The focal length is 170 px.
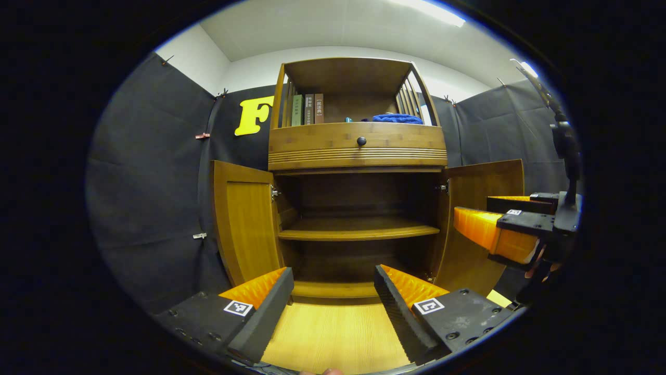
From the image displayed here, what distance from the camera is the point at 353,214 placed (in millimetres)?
811

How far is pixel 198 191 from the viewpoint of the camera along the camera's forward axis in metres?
0.823

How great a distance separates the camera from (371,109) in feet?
2.729

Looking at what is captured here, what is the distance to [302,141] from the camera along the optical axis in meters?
0.475

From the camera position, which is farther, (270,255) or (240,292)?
(270,255)

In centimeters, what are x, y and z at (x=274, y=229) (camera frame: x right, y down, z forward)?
(-17.8, 13.6, 47.7)

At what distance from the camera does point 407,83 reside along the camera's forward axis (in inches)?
23.39

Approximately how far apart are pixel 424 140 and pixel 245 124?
1.008 m

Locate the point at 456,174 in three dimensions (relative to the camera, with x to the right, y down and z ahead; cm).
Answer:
(34.9, -5.2, 37.2)

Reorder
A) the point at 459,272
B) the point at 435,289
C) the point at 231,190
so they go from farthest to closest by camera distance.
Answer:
the point at 459,272 > the point at 231,190 > the point at 435,289

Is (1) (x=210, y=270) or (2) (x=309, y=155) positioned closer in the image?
(2) (x=309, y=155)

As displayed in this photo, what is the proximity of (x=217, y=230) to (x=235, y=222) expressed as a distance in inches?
2.24

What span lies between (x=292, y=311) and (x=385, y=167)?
0.709 m

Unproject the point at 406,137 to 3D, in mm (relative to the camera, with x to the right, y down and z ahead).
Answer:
(224, -181, 444)

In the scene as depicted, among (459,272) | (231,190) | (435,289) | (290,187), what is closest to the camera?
(435,289)

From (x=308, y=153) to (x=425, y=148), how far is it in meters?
0.357

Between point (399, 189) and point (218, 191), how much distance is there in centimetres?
77.2

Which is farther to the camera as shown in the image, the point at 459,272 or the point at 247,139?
the point at 247,139

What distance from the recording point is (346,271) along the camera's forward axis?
0.722m

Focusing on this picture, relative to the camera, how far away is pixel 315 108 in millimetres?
682

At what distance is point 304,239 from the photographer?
49.5 cm

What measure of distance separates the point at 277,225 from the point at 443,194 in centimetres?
54.3

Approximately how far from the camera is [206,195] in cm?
86.7
